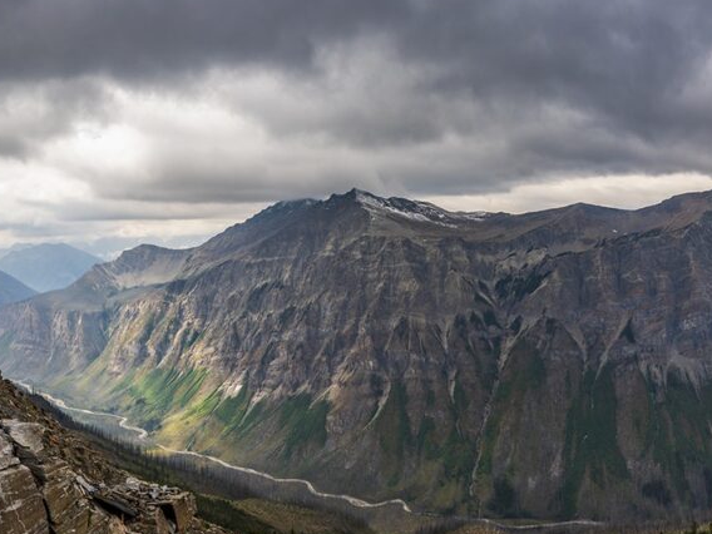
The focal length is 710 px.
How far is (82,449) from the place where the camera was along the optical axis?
157 feet

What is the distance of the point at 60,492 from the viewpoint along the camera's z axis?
67.3ft

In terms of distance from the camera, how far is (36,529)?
19.5 meters

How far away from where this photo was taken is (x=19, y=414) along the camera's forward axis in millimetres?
61893

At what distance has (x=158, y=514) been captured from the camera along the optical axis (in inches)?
1083

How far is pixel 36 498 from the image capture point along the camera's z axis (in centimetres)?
1974

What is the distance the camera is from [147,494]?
31.7 m
